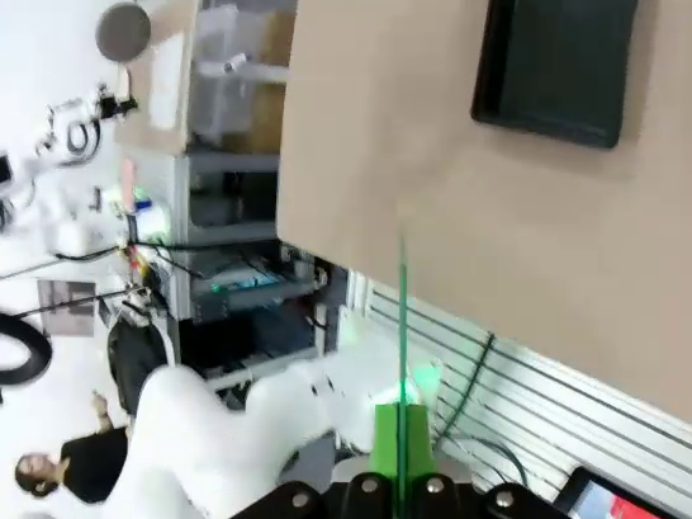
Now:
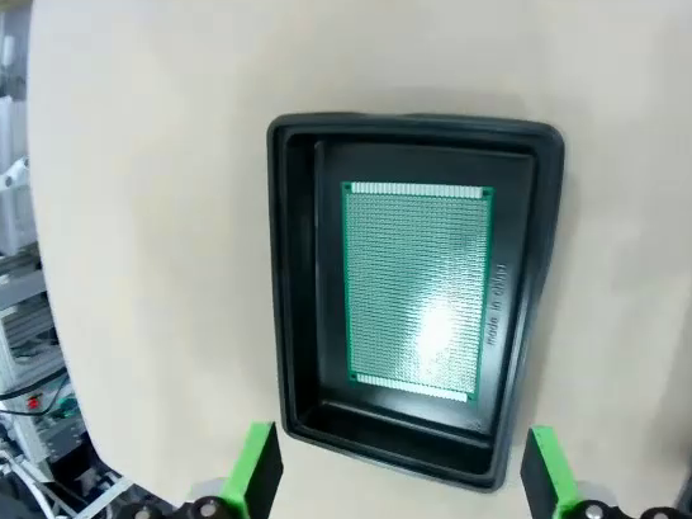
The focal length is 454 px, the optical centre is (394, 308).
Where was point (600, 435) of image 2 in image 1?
[689, 134]
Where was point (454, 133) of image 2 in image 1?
out of view
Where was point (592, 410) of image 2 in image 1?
[682, 113]
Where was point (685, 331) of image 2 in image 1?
out of view
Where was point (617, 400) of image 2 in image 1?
out of view
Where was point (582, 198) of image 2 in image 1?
out of view
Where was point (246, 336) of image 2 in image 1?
[457, 78]
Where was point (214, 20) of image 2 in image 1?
out of view
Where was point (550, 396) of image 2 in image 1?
[654, 101]
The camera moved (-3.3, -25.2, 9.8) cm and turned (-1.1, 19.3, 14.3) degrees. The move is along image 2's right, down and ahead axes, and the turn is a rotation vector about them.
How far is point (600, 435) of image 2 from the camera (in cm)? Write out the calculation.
Match in image 1: (689, 134)
Lens distortion: too large to triangulate
Depth by eye ≈ 23.2 cm
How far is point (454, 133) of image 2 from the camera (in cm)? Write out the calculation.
Match in image 1: out of view, so can't triangulate
Depth by eye ≈ 18.2 cm
